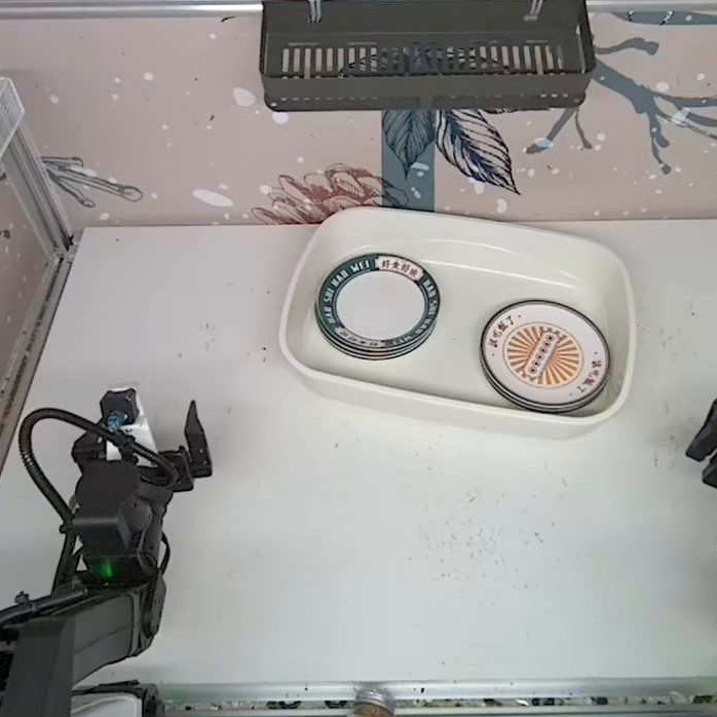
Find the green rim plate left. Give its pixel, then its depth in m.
(379, 305), 1.106 m
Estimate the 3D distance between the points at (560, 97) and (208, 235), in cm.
61.8
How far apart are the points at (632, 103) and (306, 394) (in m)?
0.639
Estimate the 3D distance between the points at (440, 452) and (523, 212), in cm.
47.1
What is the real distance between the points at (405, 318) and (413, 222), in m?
0.154
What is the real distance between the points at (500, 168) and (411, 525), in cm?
58.6
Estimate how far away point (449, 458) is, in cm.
96.9
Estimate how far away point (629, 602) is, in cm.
86.1
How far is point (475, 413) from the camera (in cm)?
92.3
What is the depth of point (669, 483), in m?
0.966
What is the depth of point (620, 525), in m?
0.921
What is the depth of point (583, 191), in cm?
123.2
